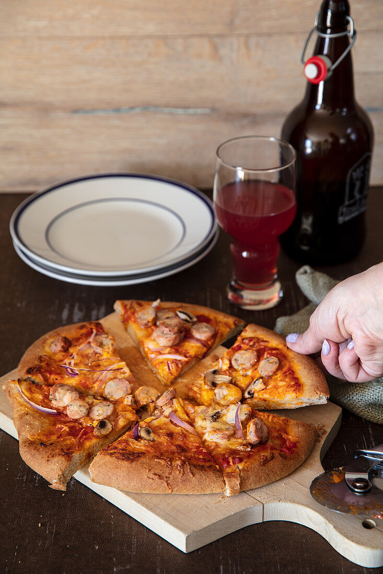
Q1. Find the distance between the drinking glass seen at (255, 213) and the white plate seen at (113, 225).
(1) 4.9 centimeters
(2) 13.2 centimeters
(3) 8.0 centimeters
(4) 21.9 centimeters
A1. 4

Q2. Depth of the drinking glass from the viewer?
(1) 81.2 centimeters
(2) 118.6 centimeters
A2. 1

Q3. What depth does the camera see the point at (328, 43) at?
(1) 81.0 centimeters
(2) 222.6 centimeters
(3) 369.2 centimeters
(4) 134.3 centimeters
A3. 1

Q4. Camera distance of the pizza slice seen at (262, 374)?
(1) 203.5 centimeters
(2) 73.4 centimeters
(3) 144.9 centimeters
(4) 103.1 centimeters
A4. 2

